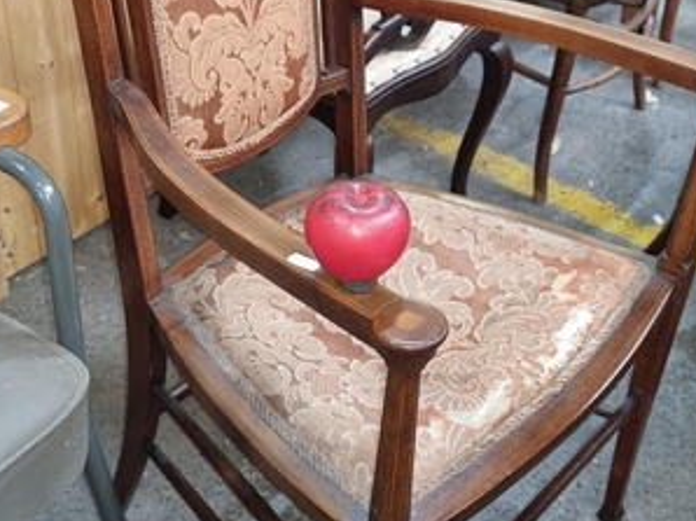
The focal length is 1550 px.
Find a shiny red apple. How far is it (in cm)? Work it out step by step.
Location: (356, 230)
Endpoints: (356, 290), (360, 176)
Size in the image = sqrt((360 - 356)**2 + (290 - 176)**2) = 114 px
True size ~ 8.7 cm
Distance from the camera = focal length * true size / size in the image = 1550 * 8.7 / 114 = 118.3 cm
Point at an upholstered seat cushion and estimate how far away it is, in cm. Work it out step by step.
Location: (475, 367)
Endpoints: (232, 377), (643, 288)
Size in the image = sqrt((643 - 232)**2 + (377 - 288)**2) = 421 px
True size ~ 40.1 cm
Distance from the camera = focal length * true size / size in the image = 1550 * 40.1 / 421 = 147.6 cm
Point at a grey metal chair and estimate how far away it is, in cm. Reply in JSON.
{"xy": [29, 381], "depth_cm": 135.1}
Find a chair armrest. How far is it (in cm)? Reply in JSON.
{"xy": [566, 36], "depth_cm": 154.4}
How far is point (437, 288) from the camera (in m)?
1.536
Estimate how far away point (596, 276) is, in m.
1.541
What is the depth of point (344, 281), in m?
1.191
